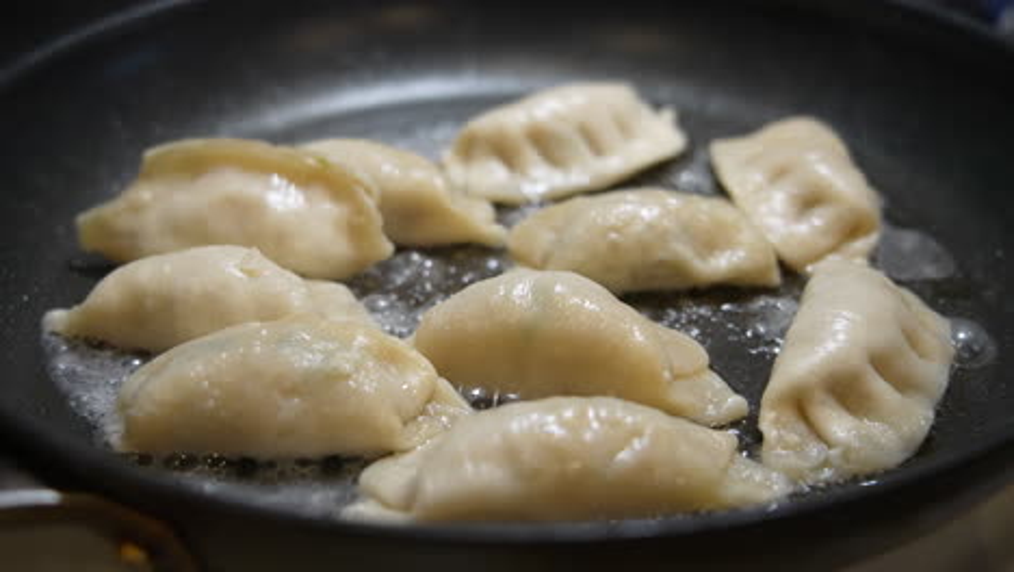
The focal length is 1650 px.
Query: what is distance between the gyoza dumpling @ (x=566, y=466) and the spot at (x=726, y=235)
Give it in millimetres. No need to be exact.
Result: 110 millimeters.
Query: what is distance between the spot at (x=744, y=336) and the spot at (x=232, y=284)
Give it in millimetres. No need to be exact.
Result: 121 millimeters.
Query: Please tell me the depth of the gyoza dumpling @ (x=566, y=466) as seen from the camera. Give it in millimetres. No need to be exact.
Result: 320 millimeters.
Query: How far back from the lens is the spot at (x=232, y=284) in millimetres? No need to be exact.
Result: 375 millimeters.
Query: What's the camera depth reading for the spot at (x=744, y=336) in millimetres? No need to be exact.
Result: 392 millimeters.
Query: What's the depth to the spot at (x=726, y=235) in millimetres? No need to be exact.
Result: 409 millimeters.
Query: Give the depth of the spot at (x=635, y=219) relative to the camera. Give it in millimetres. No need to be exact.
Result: 403 millimeters.
